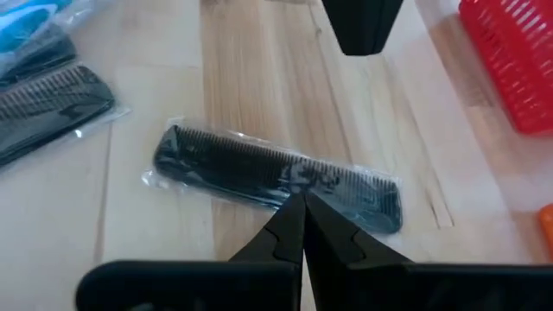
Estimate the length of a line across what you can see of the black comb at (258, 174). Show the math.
True size ≈ 12.7 cm
Edges: (157, 149), (400, 209)
Size in the image = sqrt((400 - 157)^2 + (209 - 149)^2) = 250 px
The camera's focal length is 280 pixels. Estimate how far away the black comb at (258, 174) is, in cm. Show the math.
Distance = focal length * true size / size in the image = 280 * 12.7 / 250 = 14.2 cm
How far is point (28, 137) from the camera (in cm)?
11.9
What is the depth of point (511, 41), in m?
0.197
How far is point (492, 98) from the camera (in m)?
0.206
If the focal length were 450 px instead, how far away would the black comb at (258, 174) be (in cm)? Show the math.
Distance = focal length * true size / size in the image = 450 * 12.7 / 250 = 22.9 cm
